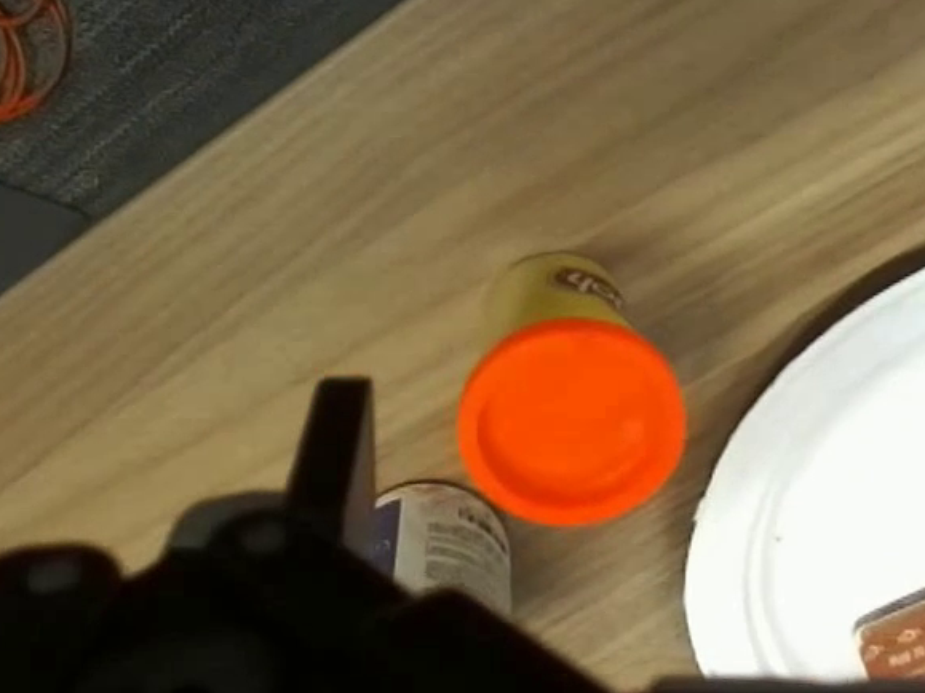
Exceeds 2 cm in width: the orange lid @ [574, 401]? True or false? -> true
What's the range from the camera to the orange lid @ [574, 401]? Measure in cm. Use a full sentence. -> The orange lid @ [574, 401] appears at a camera distance of 25.9 cm.
